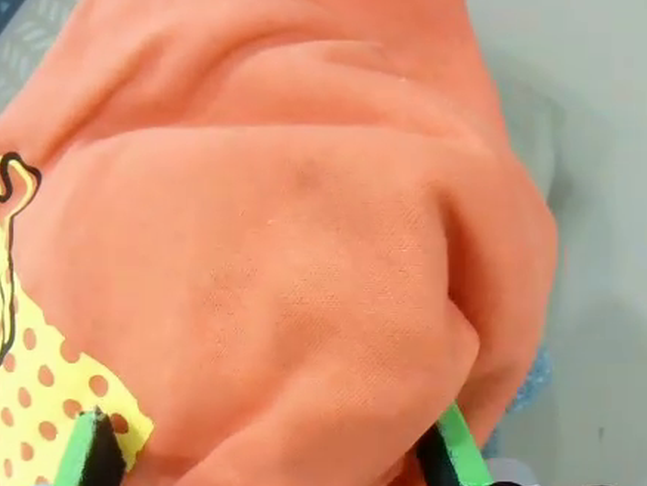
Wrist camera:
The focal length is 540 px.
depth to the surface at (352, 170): 11 centimeters
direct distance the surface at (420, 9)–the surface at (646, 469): 19 centimeters
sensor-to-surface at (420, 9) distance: 14 centimeters
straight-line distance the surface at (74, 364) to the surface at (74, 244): 3 centimeters
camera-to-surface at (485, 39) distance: 21 centimeters
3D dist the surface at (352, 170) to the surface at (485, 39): 13 centimeters
